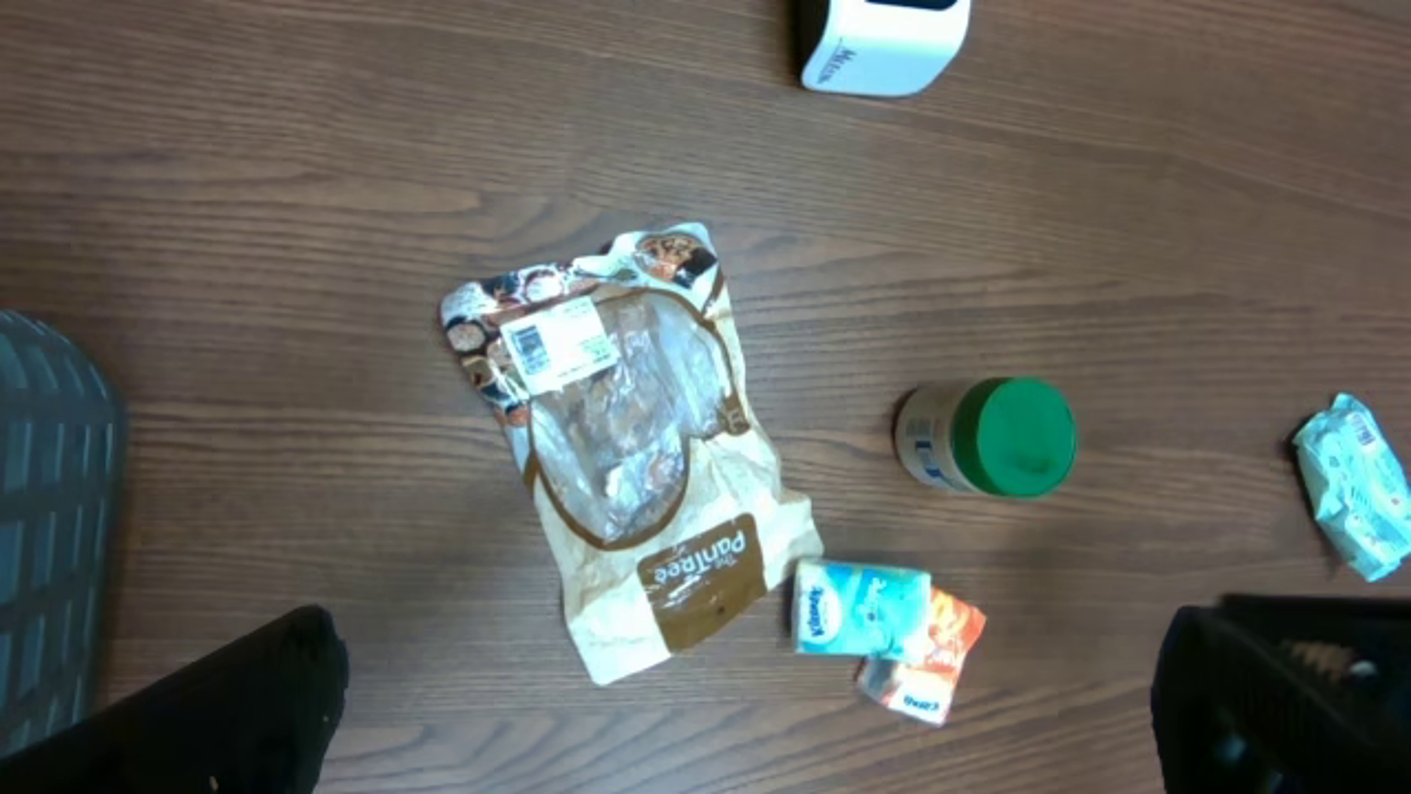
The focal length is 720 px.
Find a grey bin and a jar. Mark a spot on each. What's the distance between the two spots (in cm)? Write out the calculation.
Grey bin: at (60, 406), depth ~ 25.4 cm
Jar: at (986, 431), depth ~ 37.4 cm
Gap in the image plane ~ 37.8 cm
Depth gap = 37.4 - 25.4 = 12.0 cm
Straight-line distance = sqrt(gap in the image plane**2 + depth gap**2) = sqrt(37.8**2 + 12.0**2) = 39.7 cm
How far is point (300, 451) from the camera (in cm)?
35.9
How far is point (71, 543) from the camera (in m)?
0.269
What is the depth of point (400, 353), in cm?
37.3
